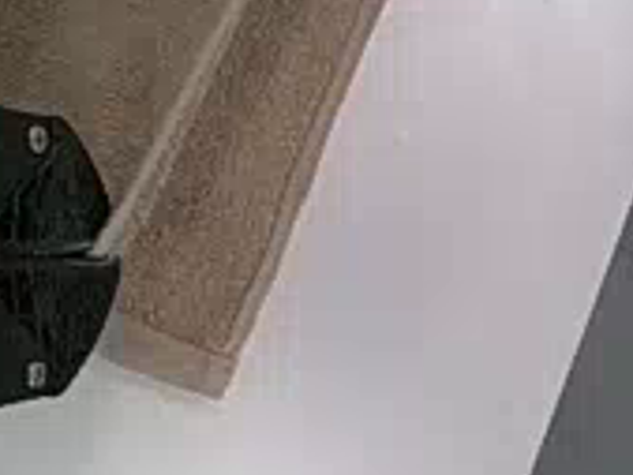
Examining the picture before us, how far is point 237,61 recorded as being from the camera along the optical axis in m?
0.289

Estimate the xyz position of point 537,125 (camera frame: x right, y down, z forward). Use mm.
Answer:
(103, -52, 371)

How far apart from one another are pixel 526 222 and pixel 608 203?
0.058m

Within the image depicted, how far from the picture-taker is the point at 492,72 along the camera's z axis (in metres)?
0.357

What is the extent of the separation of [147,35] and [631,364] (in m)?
1.617

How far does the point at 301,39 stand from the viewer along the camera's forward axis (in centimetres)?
30.2

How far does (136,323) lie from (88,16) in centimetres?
9.8

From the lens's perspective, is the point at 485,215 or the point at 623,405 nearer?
the point at 485,215

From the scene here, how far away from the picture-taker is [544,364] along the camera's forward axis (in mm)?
380

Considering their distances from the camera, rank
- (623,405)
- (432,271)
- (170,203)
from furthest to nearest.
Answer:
(623,405), (432,271), (170,203)

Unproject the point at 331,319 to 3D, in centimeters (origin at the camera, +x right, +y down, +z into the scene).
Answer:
(0.7, 3.2, 32.0)

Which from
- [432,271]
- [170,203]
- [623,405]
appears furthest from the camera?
[623,405]

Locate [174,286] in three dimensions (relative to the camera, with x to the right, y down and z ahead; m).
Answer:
(-0.047, 0.016, 0.280)

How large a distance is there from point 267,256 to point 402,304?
0.228 feet

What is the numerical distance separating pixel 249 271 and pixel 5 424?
93 mm

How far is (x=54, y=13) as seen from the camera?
24.6 cm

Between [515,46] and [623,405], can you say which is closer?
[515,46]

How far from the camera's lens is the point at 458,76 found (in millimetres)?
347

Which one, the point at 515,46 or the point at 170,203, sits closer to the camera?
the point at 170,203

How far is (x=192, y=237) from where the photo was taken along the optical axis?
0.282 metres

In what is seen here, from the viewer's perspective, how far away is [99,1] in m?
0.248

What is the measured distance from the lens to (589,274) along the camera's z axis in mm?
392

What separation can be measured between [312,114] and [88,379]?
12.3 cm
